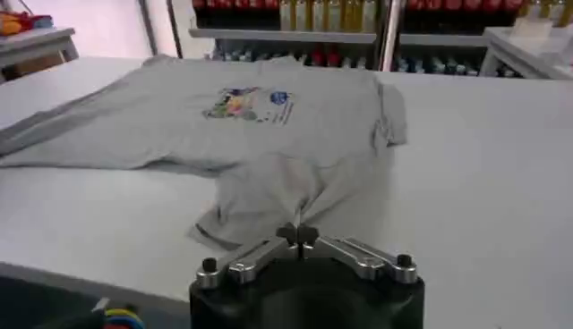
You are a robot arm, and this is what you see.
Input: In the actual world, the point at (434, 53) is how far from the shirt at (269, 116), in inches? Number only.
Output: 50.4
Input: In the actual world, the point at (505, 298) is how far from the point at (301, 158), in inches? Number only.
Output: 9.5
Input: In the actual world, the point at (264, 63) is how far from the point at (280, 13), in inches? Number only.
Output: 31.1
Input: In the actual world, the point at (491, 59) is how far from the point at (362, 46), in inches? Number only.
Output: 23.0
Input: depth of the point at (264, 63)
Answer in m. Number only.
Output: 0.711
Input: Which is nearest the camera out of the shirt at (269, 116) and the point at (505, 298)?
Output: point at (505, 298)
